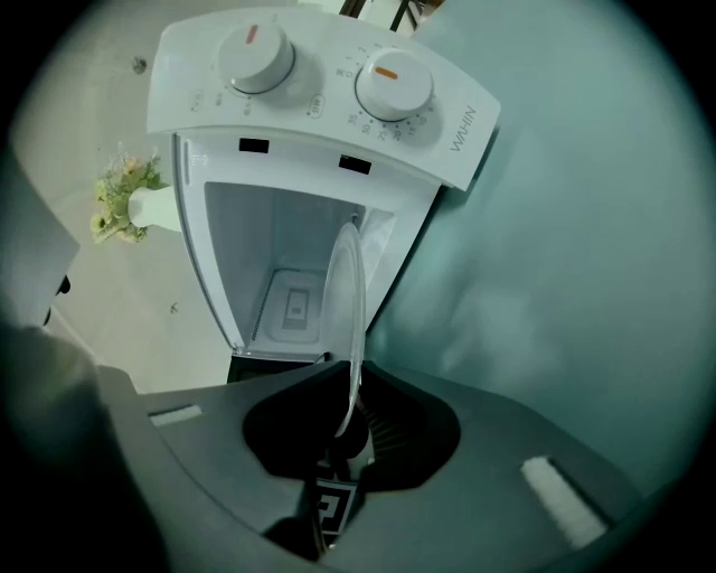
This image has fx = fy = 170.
Tell me the distance between the surface at 310,335 and the surface at 317,217.
=> 279 mm
How far back from the lens is the surface at 437,345?
=> 143 mm
Please tell me the depth of the surface at 310,335 as seen from the camera.
=> 339 mm
What is the depth value of the surface at 492,228?
=> 98 mm
I need to know if the surface at 401,197 is closer than 54 mm to the camera.
=> No
What is the depth value of the surface at 369,169?
=> 114 mm
Depth to the surface at 317,217, please.
=> 400 mm
